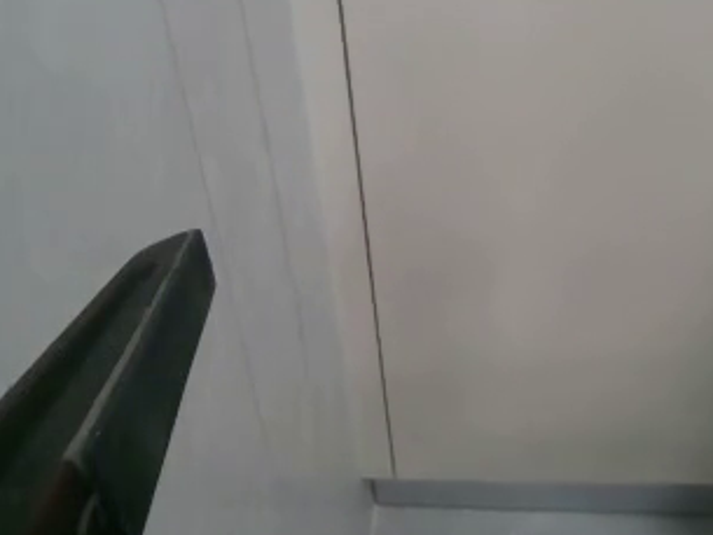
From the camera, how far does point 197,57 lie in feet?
1.386

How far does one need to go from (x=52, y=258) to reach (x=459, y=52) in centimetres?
38.0

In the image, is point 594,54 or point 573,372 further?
point 573,372

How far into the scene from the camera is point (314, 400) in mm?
649

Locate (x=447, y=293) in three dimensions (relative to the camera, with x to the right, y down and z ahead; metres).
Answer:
(0.085, 0.024, 0.707)

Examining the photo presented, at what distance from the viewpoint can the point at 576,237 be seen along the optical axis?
657 millimetres

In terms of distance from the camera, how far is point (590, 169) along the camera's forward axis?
621mm

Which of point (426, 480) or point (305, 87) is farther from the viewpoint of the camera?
point (426, 480)

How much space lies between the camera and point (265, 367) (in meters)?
0.528

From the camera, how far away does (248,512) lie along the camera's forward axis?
49.6 centimetres

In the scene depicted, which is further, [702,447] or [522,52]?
[702,447]

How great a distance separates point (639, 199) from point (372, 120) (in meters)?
0.233

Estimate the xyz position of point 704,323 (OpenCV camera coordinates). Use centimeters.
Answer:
(32.6, 5.2, 68.7)

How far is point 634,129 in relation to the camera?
1.961 ft

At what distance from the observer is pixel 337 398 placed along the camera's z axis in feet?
2.410

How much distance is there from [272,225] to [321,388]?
0.620 ft

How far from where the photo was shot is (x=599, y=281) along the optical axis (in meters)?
0.678

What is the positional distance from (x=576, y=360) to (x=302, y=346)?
0.281 m

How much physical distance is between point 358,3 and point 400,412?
412 millimetres

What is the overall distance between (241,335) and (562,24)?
12.80 inches

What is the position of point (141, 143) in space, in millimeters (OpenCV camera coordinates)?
(-97, -56, 363)
